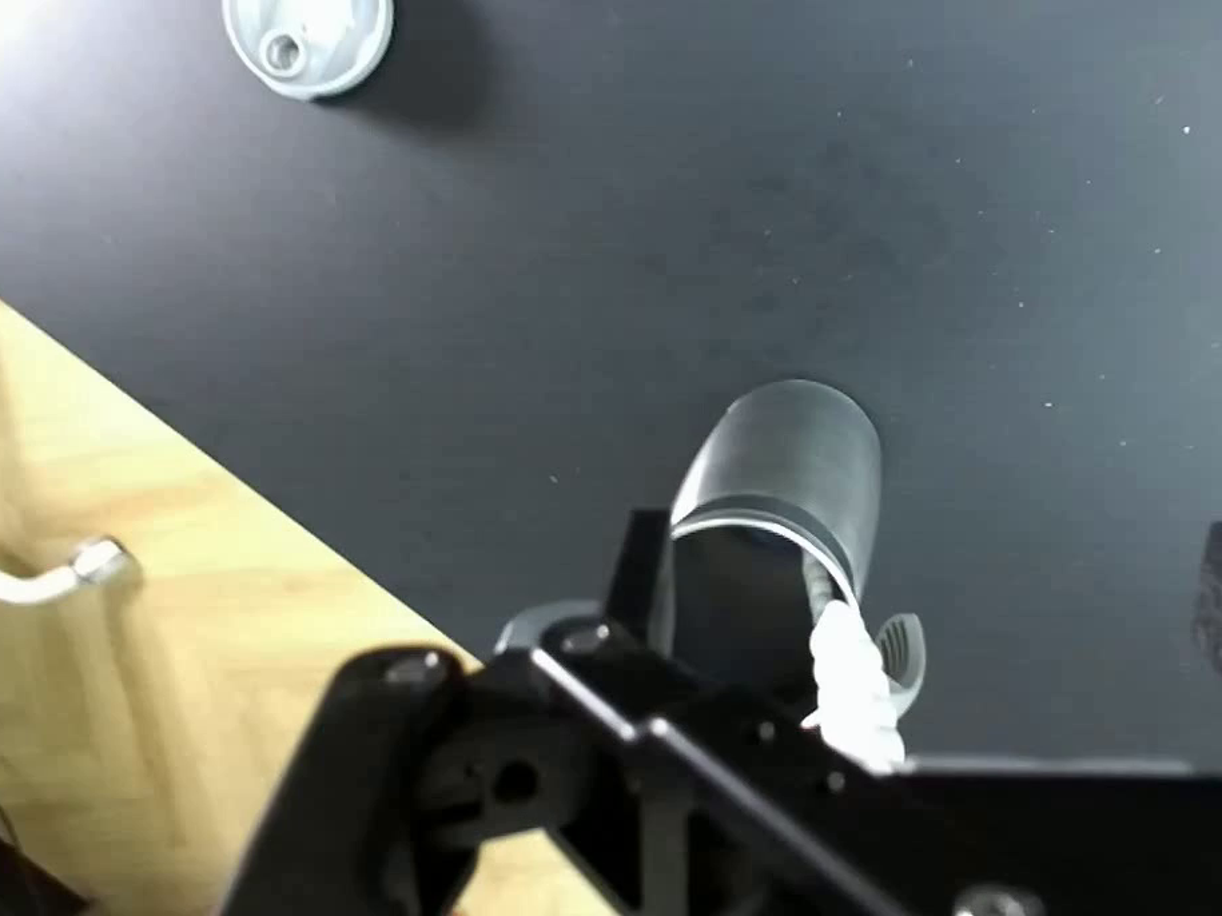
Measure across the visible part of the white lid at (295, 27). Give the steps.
Actual span ~ 8.3 cm
Edges: (226, 27), (391, 27)
Apparent span = 391 - 226 = 165 px
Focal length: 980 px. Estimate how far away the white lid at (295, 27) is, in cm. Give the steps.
Depth = focal length * actual span / apparent span = 980 * 8.3 / 165 = 49.3 cm
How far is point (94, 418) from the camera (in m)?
1.433
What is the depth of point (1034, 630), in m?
0.560
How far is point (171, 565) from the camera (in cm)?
148.1
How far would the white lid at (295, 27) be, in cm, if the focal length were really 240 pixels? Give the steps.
Depth = focal length * actual span / apparent span = 240 * 8.3 / 165 = 12.1 cm
